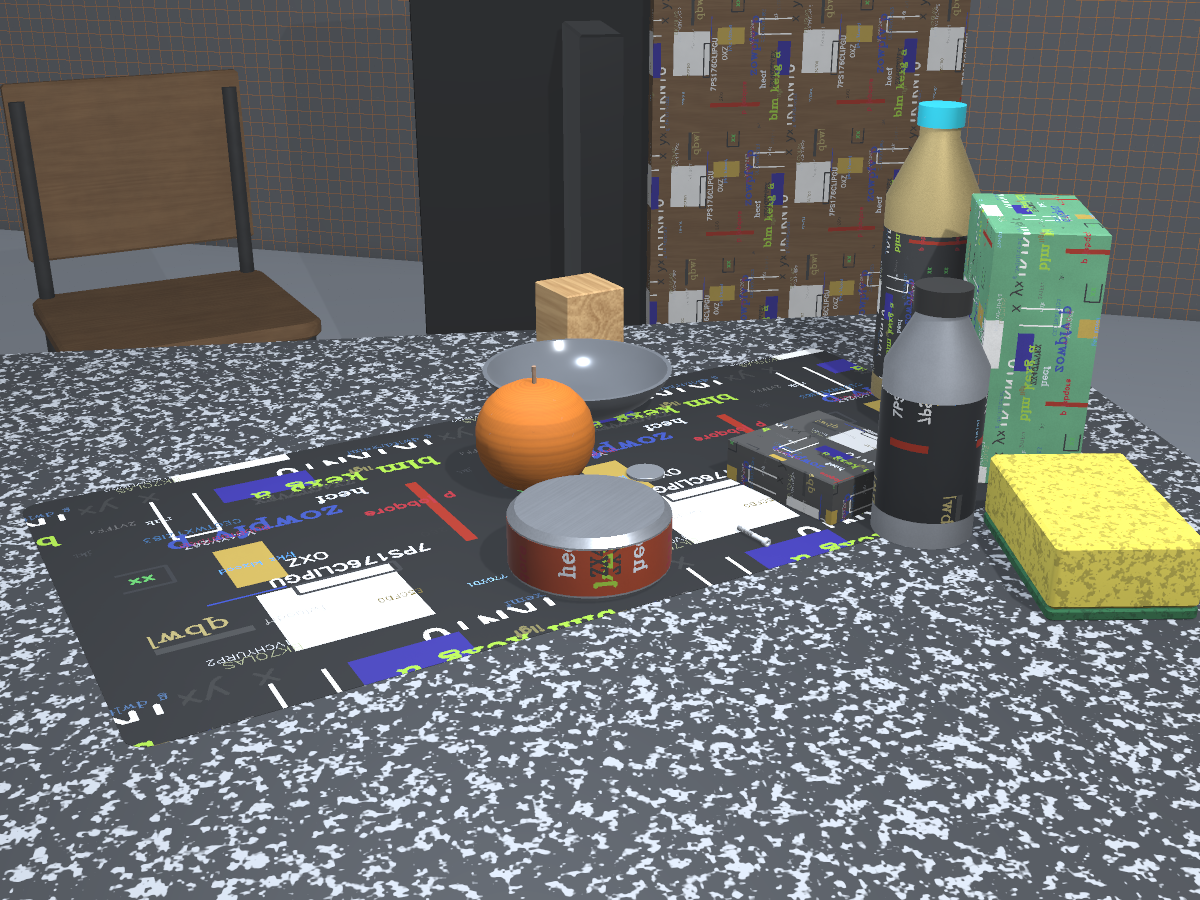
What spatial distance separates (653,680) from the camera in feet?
2.030

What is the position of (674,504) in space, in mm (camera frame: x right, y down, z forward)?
(43, 31, 790)

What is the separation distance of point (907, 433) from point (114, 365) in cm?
59.6

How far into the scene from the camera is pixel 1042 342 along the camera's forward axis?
2.557 feet

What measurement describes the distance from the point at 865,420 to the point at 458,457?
0.269m

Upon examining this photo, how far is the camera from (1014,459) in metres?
0.748

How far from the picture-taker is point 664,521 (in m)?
0.694

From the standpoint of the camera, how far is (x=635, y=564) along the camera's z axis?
680 millimetres

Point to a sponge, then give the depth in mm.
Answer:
(1092, 538), 659 mm

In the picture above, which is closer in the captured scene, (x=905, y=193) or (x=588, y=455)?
(x=588, y=455)

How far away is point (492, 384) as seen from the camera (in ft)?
2.930

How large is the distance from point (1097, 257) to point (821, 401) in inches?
9.18

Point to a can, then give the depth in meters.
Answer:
(589, 537), 0.672 meters

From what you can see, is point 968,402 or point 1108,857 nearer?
point 1108,857

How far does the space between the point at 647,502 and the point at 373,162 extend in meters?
3.996

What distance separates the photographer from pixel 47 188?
2531 mm

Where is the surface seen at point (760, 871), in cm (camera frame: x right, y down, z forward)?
(5.8, 15.3, 50.1)

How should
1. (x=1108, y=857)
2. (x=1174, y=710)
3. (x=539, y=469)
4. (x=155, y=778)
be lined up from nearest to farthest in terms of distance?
1. (x=1108, y=857)
2. (x=155, y=778)
3. (x=1174, y=710)
4. (x=539, y=469)

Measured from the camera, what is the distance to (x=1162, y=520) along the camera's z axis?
0.677 m
